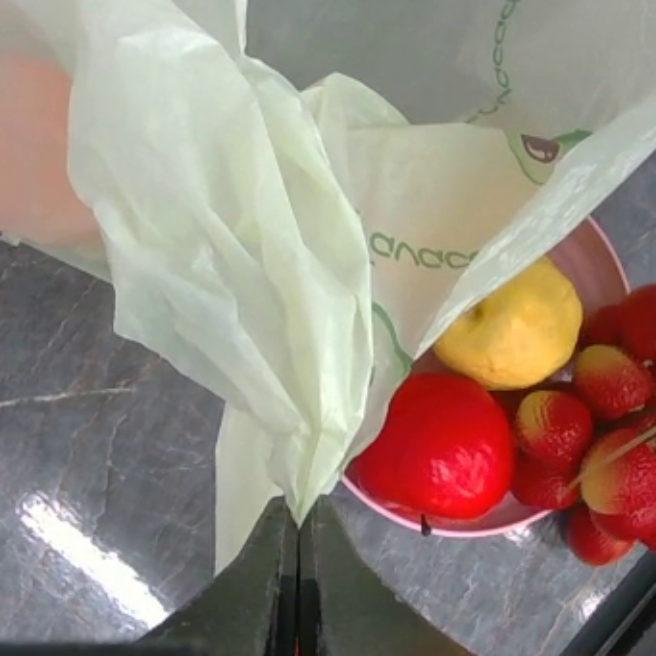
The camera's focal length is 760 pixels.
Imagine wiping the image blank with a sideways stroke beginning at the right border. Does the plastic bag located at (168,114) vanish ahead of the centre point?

no

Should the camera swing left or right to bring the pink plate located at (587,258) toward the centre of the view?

right

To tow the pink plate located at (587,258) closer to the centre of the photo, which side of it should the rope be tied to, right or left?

left

